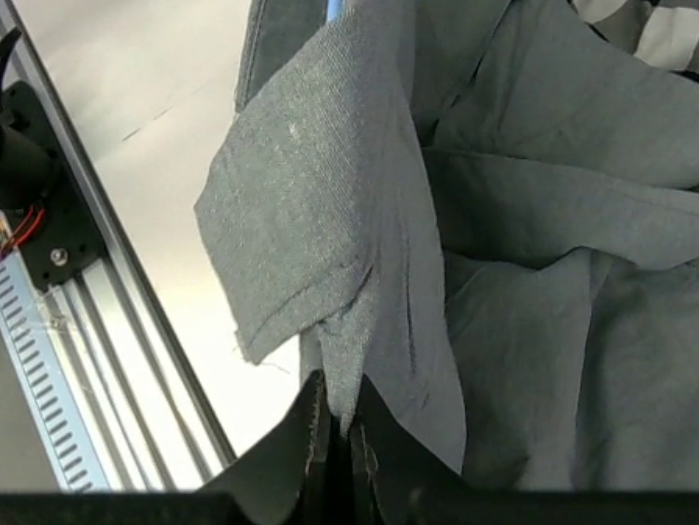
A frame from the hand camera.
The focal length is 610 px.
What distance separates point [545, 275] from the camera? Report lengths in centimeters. 35.8 cm.
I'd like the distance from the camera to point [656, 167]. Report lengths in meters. Close to 0.340 m.
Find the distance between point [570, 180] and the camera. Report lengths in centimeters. The camera is 35.2 cm from point [570, 180].
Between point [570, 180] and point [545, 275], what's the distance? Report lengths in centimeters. My estimate is 5.6 cm.
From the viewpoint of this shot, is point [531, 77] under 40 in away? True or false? True.
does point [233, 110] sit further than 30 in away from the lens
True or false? False.
